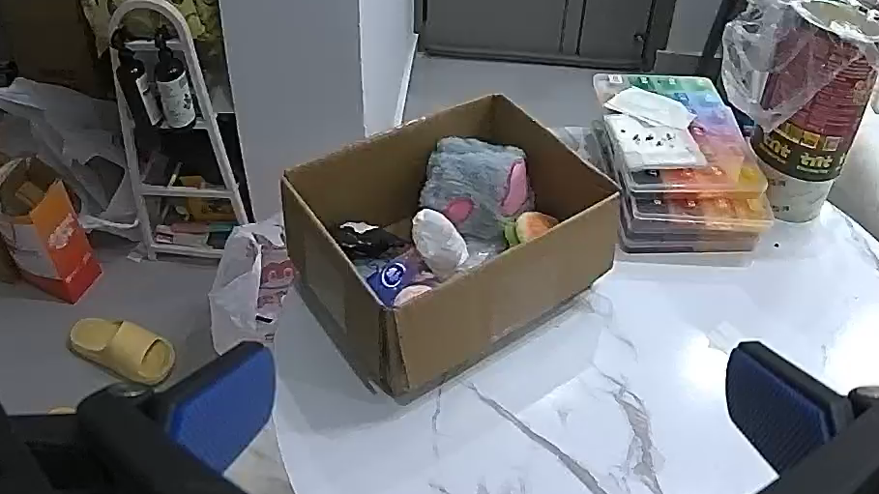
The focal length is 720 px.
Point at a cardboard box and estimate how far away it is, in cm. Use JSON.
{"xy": [502, 316], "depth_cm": 48.7}
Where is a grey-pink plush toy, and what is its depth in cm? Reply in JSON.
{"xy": [478, 186], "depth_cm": 54.0}
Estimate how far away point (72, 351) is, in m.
1.246
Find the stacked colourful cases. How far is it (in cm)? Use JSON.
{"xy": [690, 200], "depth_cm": 60.3}
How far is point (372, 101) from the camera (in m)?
1.365
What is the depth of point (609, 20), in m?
2.177
